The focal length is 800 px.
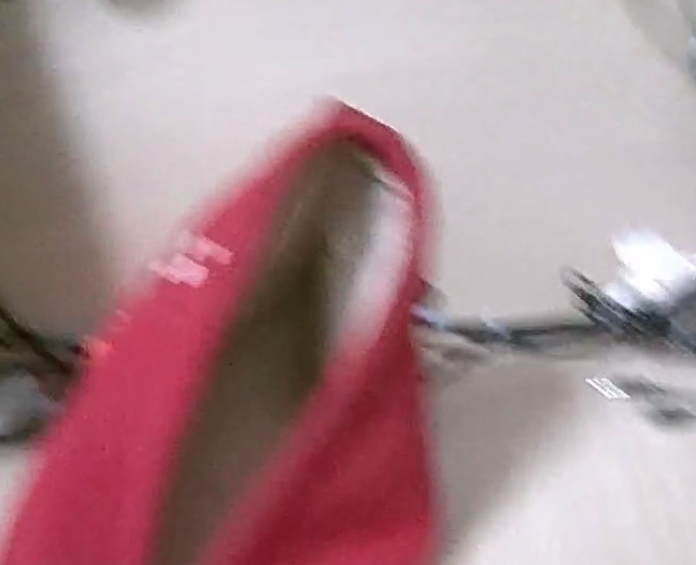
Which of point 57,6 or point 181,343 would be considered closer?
point 181,343

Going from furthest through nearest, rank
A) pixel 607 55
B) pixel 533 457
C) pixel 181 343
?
pixel 607 55, pixel 533 457, pixel 181 343

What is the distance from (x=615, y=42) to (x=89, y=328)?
0.391 metres

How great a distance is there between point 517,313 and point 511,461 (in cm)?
16.1

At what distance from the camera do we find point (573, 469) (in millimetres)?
341

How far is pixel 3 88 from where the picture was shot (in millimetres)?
486

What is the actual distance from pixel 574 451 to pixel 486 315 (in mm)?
160

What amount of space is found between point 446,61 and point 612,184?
12.5cm

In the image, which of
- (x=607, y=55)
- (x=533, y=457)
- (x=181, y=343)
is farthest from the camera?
(x=607, y=55)

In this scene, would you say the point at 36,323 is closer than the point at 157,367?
No

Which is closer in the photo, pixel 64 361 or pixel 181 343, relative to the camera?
pixel 181 343

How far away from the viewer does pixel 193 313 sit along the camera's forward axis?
26.8cm

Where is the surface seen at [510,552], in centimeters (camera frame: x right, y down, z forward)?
(6.5, 10.4, 29.7)

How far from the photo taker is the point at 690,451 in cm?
33.7

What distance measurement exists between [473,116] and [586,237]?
0.334 ft

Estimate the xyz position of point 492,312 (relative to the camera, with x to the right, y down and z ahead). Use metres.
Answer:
(0.092, 0.018, 0.504)

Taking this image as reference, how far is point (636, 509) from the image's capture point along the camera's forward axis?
30.7 cm

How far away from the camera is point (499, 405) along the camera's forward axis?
0.405 metres

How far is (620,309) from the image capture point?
459 millimetres

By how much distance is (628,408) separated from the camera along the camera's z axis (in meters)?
0.381

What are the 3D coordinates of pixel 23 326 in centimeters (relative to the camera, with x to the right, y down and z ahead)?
(-23.0, 2.7, 53.5)

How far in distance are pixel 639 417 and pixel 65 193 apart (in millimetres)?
378

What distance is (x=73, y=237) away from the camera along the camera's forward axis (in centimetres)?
51.6
